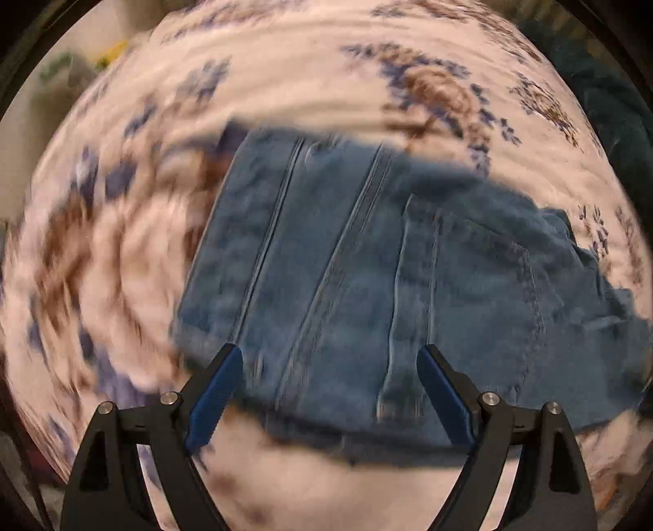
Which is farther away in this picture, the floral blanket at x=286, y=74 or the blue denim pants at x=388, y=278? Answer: The floral blanket
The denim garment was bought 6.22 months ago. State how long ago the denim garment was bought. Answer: The denim garment was bought 6.22 months ago.
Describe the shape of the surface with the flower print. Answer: Roughly round
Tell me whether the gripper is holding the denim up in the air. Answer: No, the denim is lying on the floral fabric.
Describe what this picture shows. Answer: A folded piece of blue denim clothing lies on a rounded, flower-patterned fabric surface, with two black gripper fingers with blue pads reaching in from the bottom.
